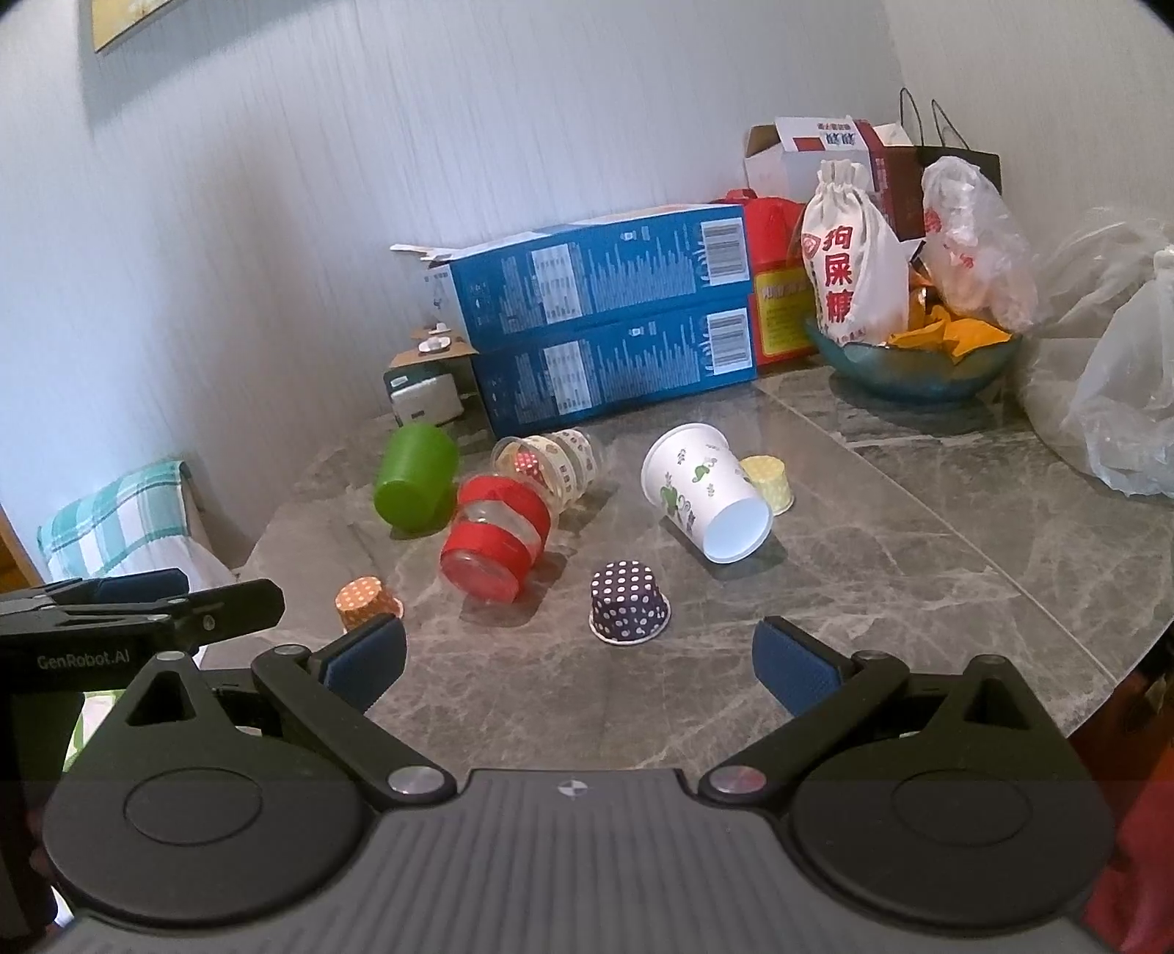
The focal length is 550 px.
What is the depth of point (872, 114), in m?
0.683
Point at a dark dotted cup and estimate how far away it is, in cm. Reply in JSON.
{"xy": [629, 607], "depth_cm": 29.5}
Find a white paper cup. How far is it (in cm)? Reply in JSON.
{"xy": [690, 475], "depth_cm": 33.9}
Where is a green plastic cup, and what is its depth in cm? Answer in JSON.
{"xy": [413, 485], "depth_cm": 44.1}
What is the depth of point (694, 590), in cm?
32.7
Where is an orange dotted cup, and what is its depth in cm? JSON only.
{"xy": [365, 597], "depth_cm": 34.6}
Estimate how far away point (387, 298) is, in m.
0.723
